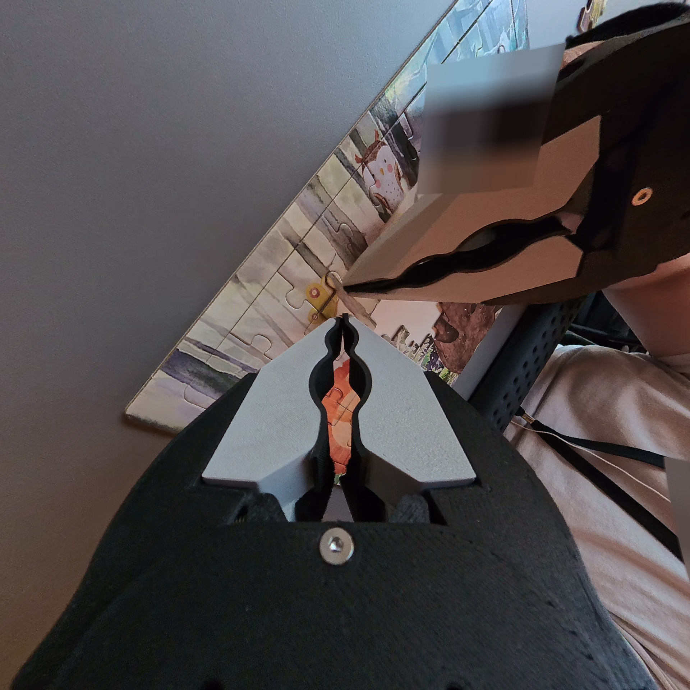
[request] If you measured from the camera, would the owl located at (384, 175) or the light shirt located at (611, 403) be closer? Reply in plain English.
[reply] The nearer one is the owl.
[request] Judging from the image, how far is the light shirt located at (611, 403) from the surface at (9, 179)? I need it in centimetres. Reply in plain English.
[reply] Roughly 52.5 cm in a straight line.
[request] I'm trying to figure out if the surface at (292, 88) or the surface at (9, 179) is closer to the camera. Which? Reply in plain English.
[reply] That's the surface at (9, 179).
[request] How far apart are the owl located at (384, 175) and the surface at (373, 125) in real space, point to point? I need it in centimetres. Reply in plain English.
[reply] Around 2.1 cm.
[request] Let me check the distance from the surface at (292, 88) to the surface at (115, 182). I need it in centimetres. Reply in plain English.
[reply] approx 7.3 cm
